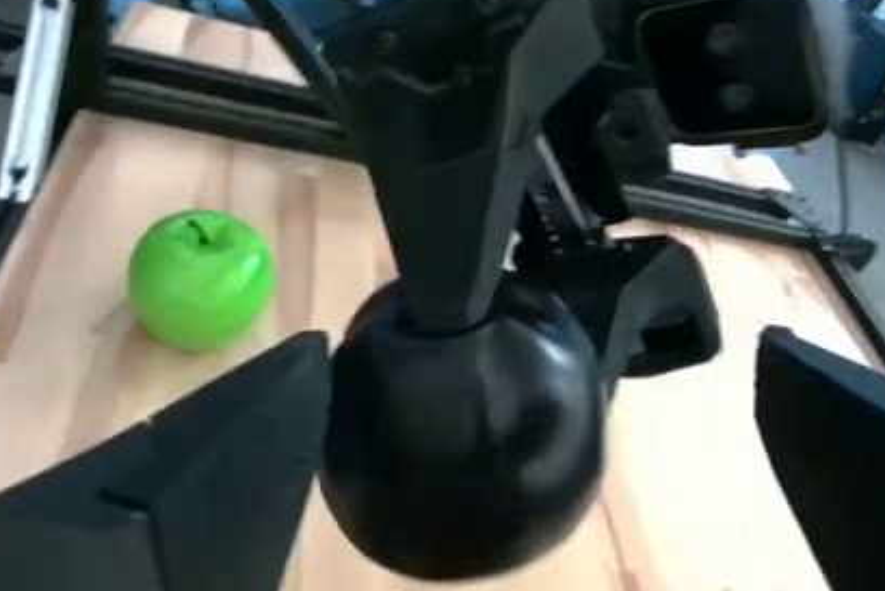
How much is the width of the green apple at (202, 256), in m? 0.079 meters
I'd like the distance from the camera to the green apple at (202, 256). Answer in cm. 40.0 centimeters
